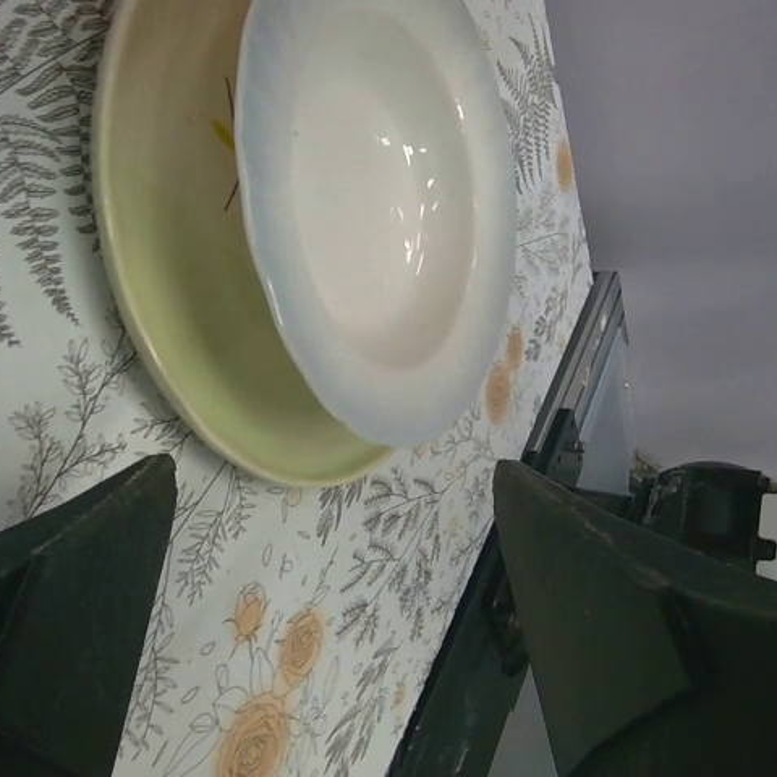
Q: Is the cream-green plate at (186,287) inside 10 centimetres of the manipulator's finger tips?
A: yes
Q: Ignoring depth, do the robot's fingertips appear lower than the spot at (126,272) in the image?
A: yes
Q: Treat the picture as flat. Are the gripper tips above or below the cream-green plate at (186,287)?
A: below
